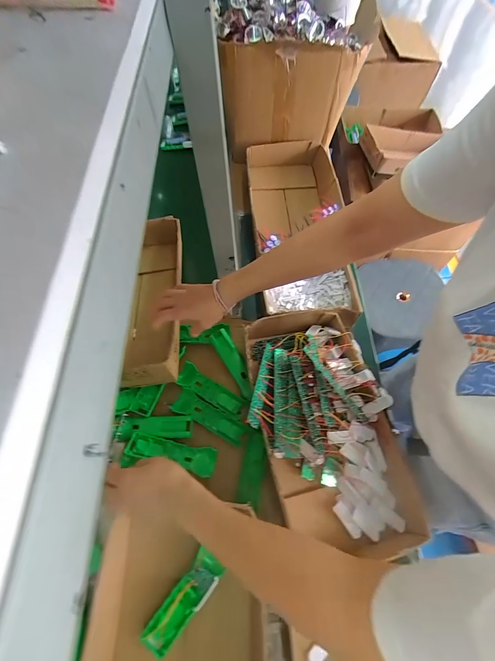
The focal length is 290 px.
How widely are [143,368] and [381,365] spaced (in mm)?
539

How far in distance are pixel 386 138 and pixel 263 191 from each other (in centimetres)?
76.2

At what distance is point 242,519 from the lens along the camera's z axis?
1.113 ft

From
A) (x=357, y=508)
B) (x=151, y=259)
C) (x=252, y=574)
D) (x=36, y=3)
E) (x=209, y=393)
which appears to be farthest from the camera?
(x=151, y=259)

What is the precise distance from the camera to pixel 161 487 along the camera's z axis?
371 mm

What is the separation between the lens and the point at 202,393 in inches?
23.66

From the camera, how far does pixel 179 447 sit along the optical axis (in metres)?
0.55

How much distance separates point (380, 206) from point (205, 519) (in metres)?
0.44

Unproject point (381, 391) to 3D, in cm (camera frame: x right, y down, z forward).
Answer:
(25.5, 11.6, 55.3)

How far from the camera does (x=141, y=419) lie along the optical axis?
0.58 m

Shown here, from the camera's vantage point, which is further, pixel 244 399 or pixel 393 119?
pixel 393 119

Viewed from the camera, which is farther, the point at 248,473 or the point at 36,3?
the point at 248,473

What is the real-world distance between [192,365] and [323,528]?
38.4 centimetres

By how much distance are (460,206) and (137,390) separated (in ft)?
1.95

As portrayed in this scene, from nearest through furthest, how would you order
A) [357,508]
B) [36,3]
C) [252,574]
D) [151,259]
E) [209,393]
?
1. [36,3]
2. [252,574]
3. [357,508]
4. [209,393]
5. [151,259]

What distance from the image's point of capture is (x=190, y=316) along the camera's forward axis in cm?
50.1

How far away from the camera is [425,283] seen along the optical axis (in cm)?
105.0

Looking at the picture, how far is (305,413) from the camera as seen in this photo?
1.684 feet

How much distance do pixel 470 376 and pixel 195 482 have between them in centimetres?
32.6

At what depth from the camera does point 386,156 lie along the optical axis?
1.07 m

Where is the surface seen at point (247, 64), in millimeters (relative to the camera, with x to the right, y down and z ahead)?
(-1, -604, 664)

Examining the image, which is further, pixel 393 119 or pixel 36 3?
pixel 393 119

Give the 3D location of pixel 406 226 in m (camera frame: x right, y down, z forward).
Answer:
(0.202, -0.132, 0.372)
